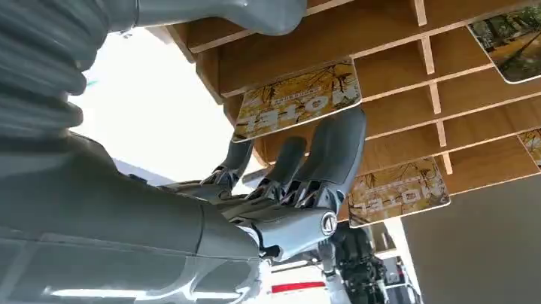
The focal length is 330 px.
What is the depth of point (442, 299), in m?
0.27
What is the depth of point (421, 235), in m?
0.31
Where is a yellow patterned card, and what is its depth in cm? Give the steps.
Position in the image: (297, 100)
Edges: (237, 119), (357, 80)
Size in the image = √((357 − 237)² + (119 − 80)²) = 126 px
Real size ≈ 5.7 cm
Depth = focal length × real size / size in the image = 330 × 5.7 / 126 = 14.9 cm
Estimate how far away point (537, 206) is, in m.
0.29
